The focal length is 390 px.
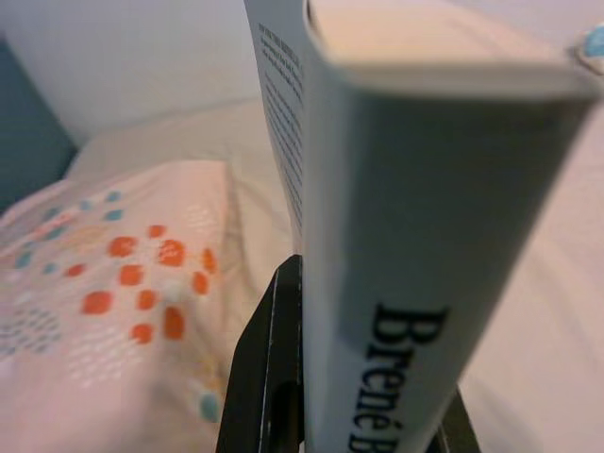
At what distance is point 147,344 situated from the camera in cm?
36.9

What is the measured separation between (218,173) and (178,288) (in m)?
0.255

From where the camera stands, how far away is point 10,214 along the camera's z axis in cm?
55.1

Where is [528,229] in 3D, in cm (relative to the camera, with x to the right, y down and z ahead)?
(2.7, 0.1, 4.5)

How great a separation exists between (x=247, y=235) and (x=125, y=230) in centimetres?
18.3

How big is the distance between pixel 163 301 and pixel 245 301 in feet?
0.435

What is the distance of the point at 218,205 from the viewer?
1.904ft

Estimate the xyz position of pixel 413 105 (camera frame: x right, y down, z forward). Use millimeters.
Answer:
(10, -11, 36)

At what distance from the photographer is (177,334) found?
0.390 meters

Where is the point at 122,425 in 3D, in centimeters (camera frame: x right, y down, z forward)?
(-15.4, 16.9, 31.9)

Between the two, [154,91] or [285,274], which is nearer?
[285,274]

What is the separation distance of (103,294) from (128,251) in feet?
0.202

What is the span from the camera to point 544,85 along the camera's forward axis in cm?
4.2

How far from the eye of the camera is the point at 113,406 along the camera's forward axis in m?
0.326

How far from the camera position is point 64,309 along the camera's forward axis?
1.240ft

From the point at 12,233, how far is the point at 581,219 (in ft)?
2.524

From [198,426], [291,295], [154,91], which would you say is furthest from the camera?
[154,91]

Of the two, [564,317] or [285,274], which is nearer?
[285,274]

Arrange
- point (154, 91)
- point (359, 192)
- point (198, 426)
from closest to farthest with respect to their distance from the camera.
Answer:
point (359, 192) → point (198, 426) → point (154, 91)

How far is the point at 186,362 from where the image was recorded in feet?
1.242

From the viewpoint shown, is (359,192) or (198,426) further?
(198,426)

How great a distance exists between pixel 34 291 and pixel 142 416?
0.185m

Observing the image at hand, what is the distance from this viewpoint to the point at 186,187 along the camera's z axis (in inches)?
21.83
